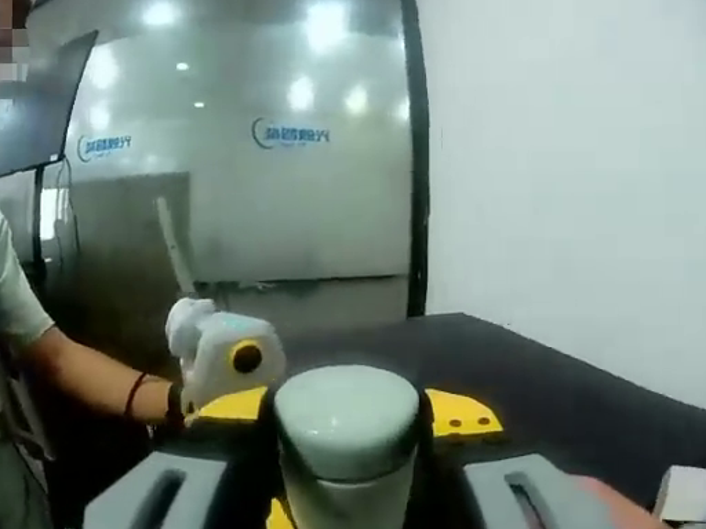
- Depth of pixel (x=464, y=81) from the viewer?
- Around 0.698 metres
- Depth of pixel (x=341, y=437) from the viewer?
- Around 0.077 metres
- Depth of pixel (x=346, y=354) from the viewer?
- Around 0.524 metres
